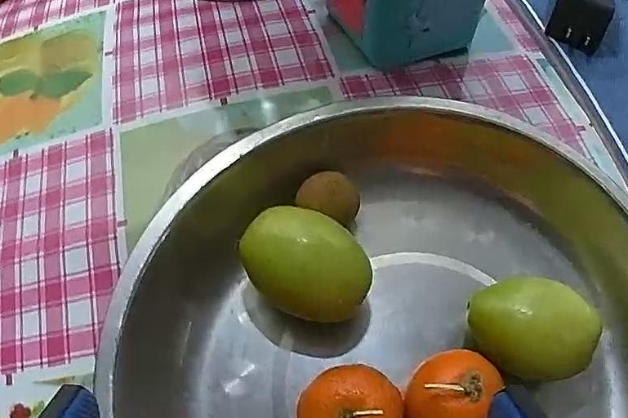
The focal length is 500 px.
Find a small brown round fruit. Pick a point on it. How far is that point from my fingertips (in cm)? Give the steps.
Where the fingertips would meet: pixel (293, 390), depth ~ 12.9 cm
Small brown round fruit: pixel (330, 193), depth ~ 20.3 cm
Ahead = object depth - fingertip depth = 20.3 - 12.9 = 7.4 cm
Right of the fingertips ~ 1.6 cm
Down from the fingertips ~ -6.0 cm
Total distance = sqrt(ahead**2 + right**2 + down**2) = sqrt(7.4**2 + 1.6**2 + (-6.0)**2) = 9.7 cm
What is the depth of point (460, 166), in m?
0.214
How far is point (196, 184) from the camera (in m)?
0.196
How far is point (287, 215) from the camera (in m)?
0.184
